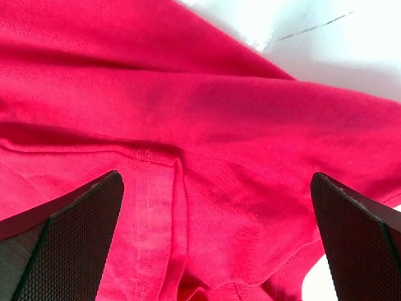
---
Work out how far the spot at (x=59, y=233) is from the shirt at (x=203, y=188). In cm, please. ~9.9 cm
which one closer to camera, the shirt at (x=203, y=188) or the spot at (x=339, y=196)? the spot at (x=339, y=196)
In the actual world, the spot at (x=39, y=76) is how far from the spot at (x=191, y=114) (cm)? ~7.1 cm
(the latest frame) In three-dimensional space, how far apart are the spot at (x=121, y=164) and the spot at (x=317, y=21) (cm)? ~12.5 cm
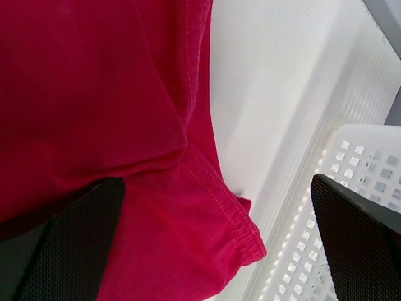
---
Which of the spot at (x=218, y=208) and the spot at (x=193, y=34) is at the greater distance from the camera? the spot at (x=218, y=208)
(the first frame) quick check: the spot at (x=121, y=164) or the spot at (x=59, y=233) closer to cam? the spot at (x=59, y=233)
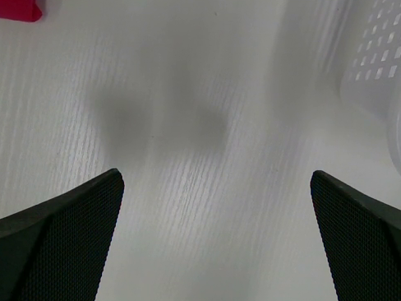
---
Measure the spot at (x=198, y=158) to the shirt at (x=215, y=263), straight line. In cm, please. ~8.7 cm
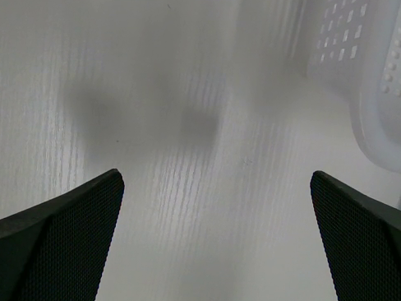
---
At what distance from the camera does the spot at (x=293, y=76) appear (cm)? ~23.1 cm
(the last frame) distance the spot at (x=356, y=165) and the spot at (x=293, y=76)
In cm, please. ~9.8 cm
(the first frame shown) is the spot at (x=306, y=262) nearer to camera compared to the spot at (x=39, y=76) no
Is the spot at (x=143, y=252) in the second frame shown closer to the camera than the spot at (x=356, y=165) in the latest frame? yes
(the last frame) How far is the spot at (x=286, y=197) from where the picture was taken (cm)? ~25.5 cm
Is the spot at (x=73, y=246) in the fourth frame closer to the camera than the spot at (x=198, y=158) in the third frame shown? yes
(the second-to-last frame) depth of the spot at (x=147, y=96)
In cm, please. ~21.5 cm
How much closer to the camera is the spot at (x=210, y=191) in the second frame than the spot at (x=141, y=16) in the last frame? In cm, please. 3.7 cm
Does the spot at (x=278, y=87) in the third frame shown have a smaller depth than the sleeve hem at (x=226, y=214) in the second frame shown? no
